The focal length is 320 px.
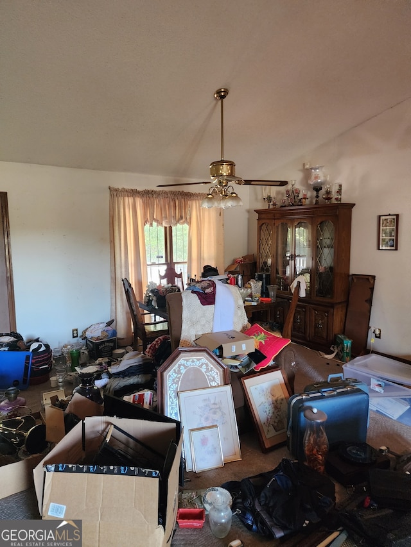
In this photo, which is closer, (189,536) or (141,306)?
(189,536)

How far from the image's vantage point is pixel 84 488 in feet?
4.08

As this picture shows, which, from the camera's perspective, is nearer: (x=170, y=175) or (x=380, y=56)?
(x=380, y=56)

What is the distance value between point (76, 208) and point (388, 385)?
3.96 metres

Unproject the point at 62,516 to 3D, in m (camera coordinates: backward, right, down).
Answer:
(-1.21, -0.54, 0.93)

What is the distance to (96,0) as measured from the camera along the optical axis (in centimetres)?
182

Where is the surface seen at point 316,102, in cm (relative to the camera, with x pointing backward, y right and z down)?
(-329, 115, -177)

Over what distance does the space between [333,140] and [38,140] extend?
358 cm

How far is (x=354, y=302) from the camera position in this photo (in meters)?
4.10

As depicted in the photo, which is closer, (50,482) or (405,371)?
(50,482)

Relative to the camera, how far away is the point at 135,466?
145 cm

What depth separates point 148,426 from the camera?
1.61m

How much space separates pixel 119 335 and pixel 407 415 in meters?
3.37

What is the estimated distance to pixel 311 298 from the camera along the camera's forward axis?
4.31m

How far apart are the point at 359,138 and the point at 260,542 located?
4.20 meters

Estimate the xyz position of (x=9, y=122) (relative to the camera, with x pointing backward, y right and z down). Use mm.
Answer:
(-2910, -1793, -1379)

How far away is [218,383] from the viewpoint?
2.04 meters

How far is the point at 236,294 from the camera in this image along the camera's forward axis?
105 inches

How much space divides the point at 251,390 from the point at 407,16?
2.86 metres

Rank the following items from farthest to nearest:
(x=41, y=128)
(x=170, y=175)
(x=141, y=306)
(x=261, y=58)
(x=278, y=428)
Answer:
(x=170, y=175) > (x=141, y=306) > (x=41, y=128) > (x=261, y=58) > (x=278, y=428)

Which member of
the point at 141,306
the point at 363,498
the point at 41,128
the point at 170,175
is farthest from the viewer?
the point at 170,175

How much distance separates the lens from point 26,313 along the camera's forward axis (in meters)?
3.86

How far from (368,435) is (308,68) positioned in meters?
2.94
